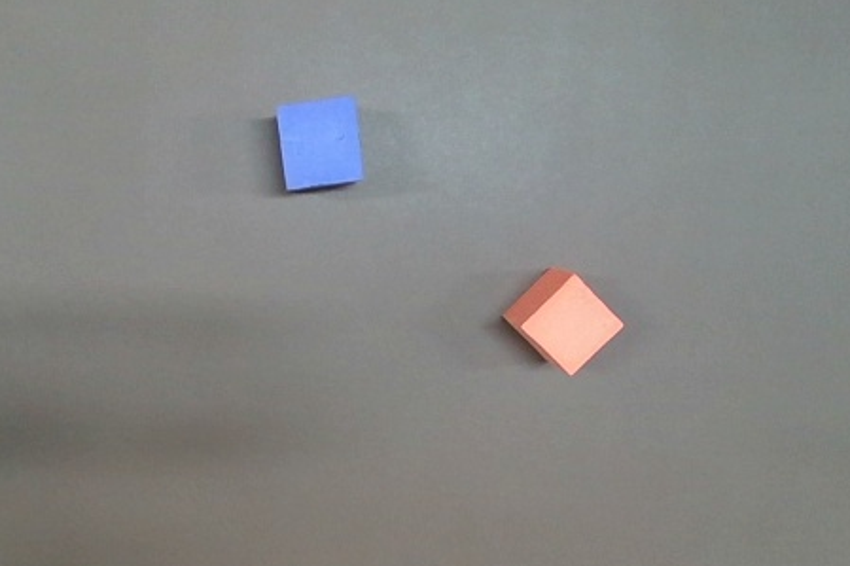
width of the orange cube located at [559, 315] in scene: 0.076 m.
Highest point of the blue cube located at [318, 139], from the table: 0.061 m.
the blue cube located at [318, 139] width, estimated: 0.059 m.
